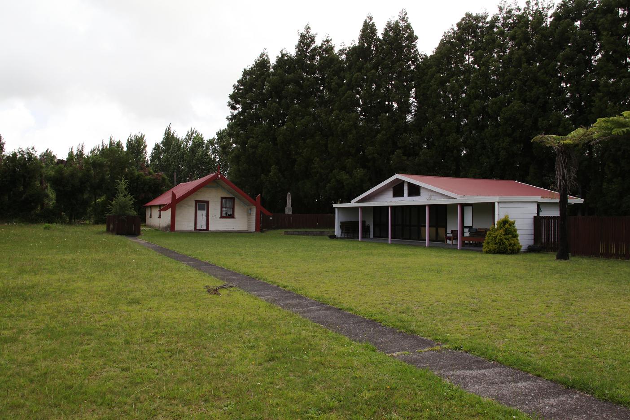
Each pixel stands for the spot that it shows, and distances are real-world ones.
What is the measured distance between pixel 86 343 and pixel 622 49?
26.4 m

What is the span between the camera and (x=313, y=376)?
4.19 m

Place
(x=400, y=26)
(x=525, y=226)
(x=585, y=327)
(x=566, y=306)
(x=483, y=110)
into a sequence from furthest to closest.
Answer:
1. (x=400, y=26)
2. (x=483, y=110)
3. (x=525, y=226)
4. (x=566, y=306)
5. (x=585, y=327)

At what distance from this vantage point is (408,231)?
24.8m

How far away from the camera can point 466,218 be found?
21.5m

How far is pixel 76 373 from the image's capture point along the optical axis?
4160 mm

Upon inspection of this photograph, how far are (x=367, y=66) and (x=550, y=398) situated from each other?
32.6 meters

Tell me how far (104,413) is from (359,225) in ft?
77.2

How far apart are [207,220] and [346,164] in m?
10.8

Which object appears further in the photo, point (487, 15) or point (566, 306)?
point (487, 15)

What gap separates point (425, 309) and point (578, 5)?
2526 cm

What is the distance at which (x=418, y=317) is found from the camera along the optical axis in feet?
21.4

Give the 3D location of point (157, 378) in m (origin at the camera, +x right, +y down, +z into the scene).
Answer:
(-1.42, 1.52, 4.08)

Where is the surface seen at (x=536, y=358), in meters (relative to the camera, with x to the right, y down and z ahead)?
(2.33, 1.56, 4.75)

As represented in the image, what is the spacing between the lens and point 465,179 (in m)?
24.3

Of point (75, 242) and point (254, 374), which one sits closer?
point (254, 374)

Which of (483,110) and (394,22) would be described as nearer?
(483,110)

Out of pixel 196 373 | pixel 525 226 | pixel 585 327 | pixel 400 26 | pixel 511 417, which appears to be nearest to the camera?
pixel 511 417

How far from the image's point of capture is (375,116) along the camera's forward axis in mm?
34344

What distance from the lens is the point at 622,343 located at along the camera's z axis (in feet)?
17.4

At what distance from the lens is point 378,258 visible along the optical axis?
1480 cm

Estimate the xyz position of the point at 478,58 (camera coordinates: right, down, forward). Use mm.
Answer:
(10548, -9767, 29188)

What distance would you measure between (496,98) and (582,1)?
650 cm
